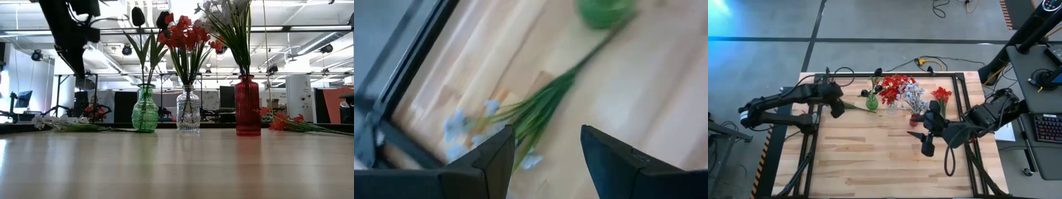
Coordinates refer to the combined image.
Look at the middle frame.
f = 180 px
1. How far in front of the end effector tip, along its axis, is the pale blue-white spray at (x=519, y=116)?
Roughly 5.7 in.
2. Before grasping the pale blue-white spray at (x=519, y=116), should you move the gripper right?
Nope.
